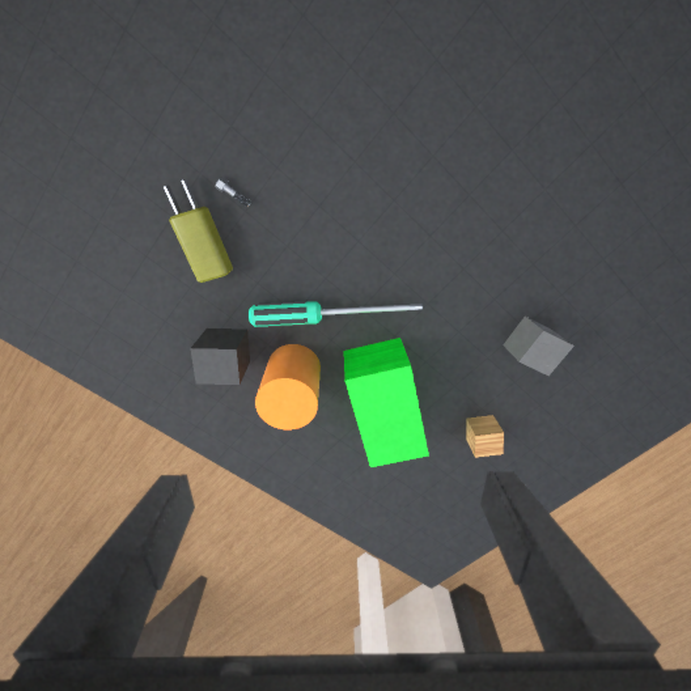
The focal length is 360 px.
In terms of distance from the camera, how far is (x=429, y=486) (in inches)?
14.72

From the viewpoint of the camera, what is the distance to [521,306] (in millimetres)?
290

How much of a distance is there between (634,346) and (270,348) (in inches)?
11.96

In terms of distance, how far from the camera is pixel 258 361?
30.6 cm

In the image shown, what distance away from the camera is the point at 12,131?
0.23 metres

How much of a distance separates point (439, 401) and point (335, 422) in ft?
0.31

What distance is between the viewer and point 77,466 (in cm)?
147.4

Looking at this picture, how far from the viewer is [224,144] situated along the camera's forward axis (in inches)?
9.21

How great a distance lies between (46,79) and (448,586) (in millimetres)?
2276

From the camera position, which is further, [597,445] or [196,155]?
[597,445]

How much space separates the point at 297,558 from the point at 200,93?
193.5 cm

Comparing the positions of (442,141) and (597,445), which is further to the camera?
(597,445)

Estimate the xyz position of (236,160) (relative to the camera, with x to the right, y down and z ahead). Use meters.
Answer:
(-0.073, -0.123, 0.238)

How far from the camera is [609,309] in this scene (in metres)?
0.29

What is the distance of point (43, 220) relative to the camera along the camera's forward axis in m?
0.25

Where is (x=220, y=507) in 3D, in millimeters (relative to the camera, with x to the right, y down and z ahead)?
(-548, 704, 1594)
